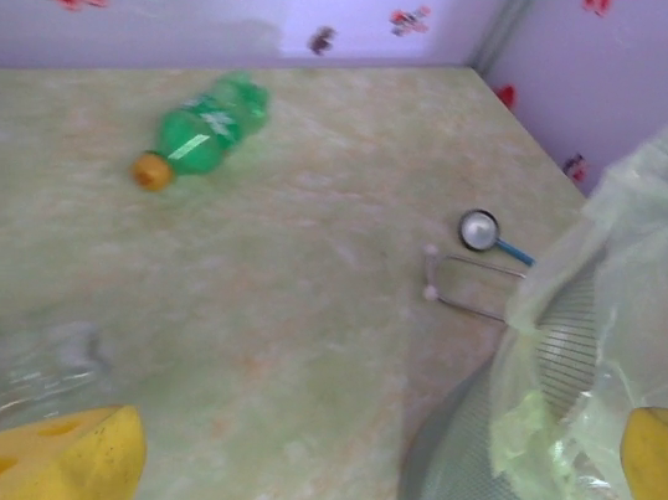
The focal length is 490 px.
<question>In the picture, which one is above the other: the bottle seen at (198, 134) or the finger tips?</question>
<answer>The bottle seen at (198, 134).</answer>
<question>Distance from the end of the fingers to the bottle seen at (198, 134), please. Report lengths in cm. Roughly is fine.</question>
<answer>38 centimeters.</answer>
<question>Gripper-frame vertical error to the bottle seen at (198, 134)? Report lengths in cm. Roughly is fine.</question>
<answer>4 centimeters down.</answer>
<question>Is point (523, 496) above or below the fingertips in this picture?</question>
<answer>Below.</answer>
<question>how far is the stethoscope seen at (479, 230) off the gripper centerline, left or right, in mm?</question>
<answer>103 millimeters to the right.</answer>
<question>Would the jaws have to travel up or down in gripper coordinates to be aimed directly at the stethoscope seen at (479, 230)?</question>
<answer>Down.</answer>
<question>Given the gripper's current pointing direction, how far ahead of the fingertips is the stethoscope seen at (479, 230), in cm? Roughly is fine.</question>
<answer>40 centimeters.</answer>
